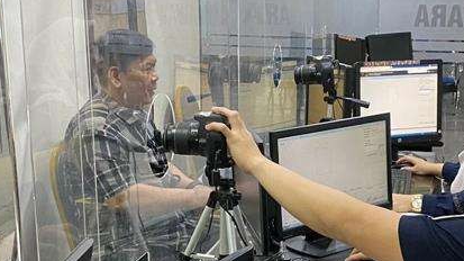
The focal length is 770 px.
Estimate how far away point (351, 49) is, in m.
4.54
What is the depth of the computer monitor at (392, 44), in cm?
466.4
